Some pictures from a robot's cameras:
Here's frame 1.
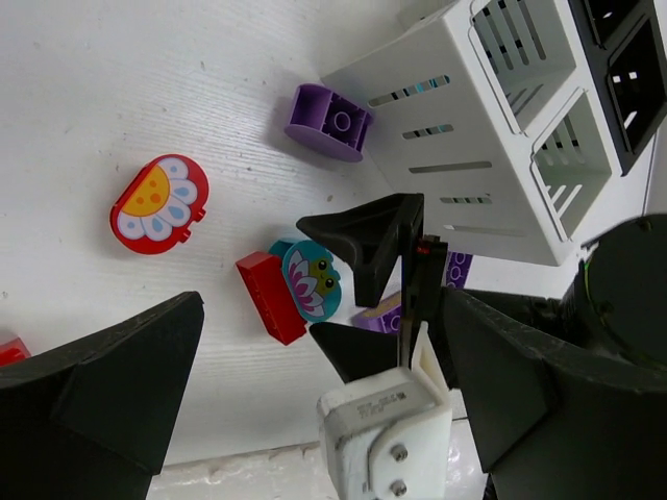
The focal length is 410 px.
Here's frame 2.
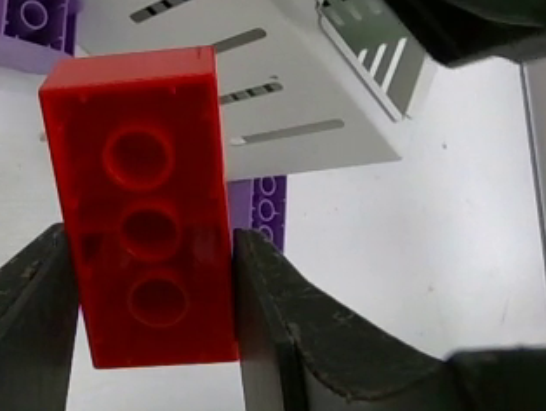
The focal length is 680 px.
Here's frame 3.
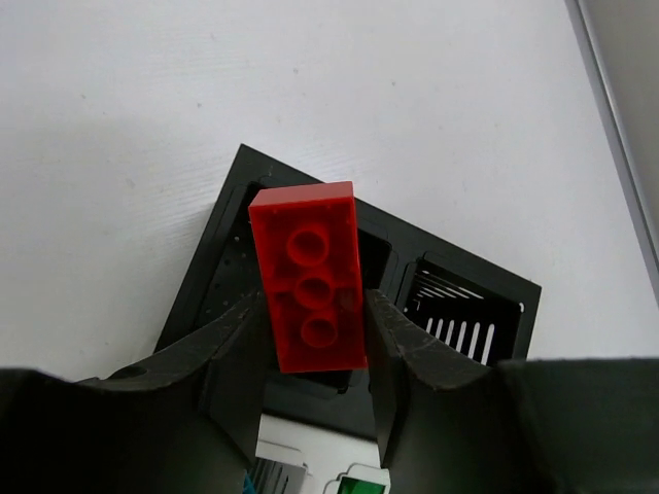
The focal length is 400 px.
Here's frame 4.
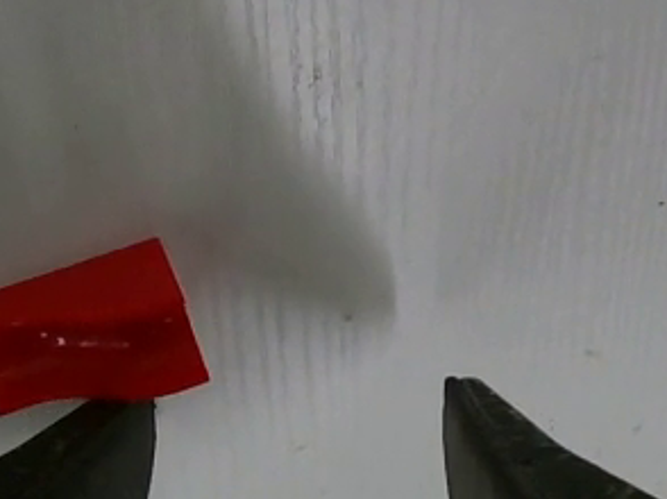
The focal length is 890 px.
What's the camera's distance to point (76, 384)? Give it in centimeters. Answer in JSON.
{"answer_cm": 12.9}

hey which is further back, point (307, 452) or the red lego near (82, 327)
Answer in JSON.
{"answer": "point (307, 452)"}

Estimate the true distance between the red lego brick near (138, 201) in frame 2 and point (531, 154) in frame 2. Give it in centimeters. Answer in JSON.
{"answer_cm": 69.3}

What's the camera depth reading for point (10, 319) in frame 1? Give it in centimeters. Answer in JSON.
{"answer_cm": 22.9}

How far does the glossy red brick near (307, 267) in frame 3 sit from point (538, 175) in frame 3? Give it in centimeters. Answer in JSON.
{"answer_cm": 37.8}

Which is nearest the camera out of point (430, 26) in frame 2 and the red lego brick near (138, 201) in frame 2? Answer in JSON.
{"answer": "red lego brick near (138, 201) in frame 2"}

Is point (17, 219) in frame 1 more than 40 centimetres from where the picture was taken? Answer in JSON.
{"answer": false}

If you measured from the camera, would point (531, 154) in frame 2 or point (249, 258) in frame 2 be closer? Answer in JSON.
{"answer": "point (249, 258) in frame 2"}

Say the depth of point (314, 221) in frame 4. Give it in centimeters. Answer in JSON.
{"answer_cm": 14.4}

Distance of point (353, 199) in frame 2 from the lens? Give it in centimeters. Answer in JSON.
{"answer_cm": 52.1}

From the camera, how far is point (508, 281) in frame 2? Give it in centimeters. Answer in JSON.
{"answer_cm": 68.7}

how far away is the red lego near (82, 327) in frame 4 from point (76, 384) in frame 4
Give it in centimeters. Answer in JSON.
{"answer_cm": 1.0}

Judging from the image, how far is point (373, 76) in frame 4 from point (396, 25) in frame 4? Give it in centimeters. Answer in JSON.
{"answer_cm": 0.8}

